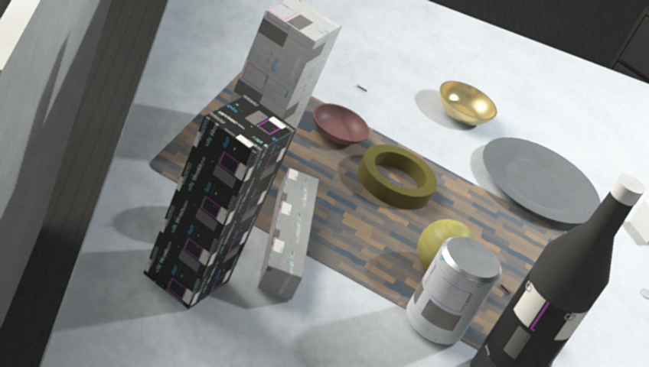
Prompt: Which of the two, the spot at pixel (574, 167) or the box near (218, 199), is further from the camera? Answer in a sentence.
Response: I think the spot at pixel (574, 167).

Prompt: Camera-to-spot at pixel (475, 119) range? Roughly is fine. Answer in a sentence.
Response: It's roughly 175 cm from the lens.

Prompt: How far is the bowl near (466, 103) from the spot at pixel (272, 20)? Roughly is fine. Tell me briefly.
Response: Straight line: 52 cm.

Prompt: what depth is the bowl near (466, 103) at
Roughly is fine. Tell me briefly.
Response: Depth: 182 cm.

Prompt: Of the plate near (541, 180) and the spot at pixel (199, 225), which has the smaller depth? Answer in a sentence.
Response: That's the spot at pixel (199, 225).

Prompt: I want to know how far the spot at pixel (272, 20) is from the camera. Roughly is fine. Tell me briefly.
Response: Estimated at 139 cm.

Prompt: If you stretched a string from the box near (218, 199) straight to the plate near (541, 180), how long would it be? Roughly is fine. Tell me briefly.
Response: Around 70 cm.

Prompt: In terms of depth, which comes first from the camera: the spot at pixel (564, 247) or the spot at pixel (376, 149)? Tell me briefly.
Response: The spot at pixel (564, 247), by the look of it.

